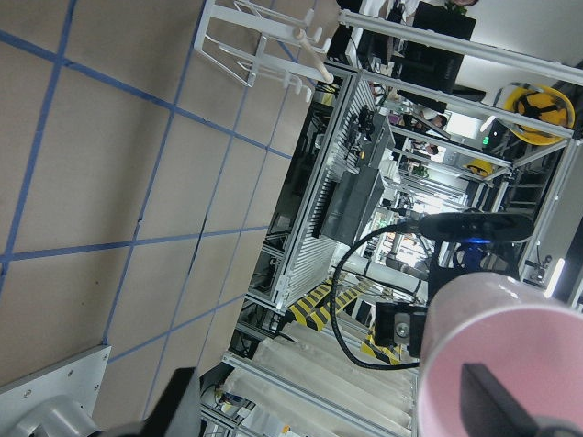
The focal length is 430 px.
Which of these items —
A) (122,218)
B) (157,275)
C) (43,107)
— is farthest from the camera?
(157,275)

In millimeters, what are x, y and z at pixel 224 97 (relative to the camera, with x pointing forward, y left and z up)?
(848, 133, 240)

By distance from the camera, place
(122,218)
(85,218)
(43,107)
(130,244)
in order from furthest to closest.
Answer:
(130,244), (122,218), (85,218), (43,107)

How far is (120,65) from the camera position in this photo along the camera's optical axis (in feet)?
1.857

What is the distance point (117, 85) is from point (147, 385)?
0.714 metres

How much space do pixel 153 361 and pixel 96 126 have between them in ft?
2.023

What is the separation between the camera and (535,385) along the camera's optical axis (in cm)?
21.3

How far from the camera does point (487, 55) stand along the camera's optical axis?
115.1 cm

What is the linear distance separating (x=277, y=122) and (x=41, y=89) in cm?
74.0

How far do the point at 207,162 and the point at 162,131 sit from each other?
0.598 ft

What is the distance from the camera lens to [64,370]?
66.7 centimetres

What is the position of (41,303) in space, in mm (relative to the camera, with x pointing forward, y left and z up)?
(589, 345, -117)

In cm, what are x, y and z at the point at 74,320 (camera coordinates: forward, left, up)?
(66.8, 33.9, -16.0)

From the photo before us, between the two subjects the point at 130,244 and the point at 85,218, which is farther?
the point at 130,244

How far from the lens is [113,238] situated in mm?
684

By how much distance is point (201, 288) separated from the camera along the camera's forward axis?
1.089 metres

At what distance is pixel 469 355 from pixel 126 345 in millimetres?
774

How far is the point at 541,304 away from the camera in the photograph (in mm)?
207

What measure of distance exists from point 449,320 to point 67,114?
0.491 m

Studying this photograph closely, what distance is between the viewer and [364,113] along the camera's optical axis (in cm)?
219.1

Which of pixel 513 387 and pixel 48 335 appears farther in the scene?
pixel 48 335

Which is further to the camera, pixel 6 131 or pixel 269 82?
pixel 269 82

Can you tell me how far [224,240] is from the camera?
3.650ft
